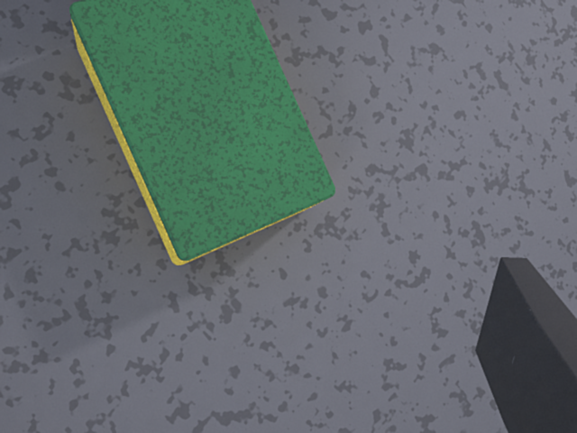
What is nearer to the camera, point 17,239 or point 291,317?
point 17,239

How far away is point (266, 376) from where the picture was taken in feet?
0.717

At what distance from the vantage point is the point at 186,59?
194 millimetres

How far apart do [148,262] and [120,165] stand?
0.039 meters

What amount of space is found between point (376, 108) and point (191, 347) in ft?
0.428

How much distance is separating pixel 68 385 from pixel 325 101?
153mm

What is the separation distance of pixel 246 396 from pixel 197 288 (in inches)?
1.82

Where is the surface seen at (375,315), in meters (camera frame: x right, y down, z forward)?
(0.037, 0.042, 0.235)

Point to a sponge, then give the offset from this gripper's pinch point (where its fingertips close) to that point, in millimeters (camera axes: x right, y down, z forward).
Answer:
(201, 117), offset (-19, -50, 88)

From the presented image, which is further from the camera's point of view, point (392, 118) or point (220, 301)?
point (392, 118)

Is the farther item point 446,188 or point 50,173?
point 446,188

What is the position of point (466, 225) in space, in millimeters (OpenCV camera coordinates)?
(82, 4, 253)

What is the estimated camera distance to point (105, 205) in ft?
0.692

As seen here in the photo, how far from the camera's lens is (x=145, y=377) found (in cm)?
20.6

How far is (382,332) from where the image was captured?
235mm

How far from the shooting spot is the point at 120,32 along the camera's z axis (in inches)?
7.43

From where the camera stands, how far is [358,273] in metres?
0.235

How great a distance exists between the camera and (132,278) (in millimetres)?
210
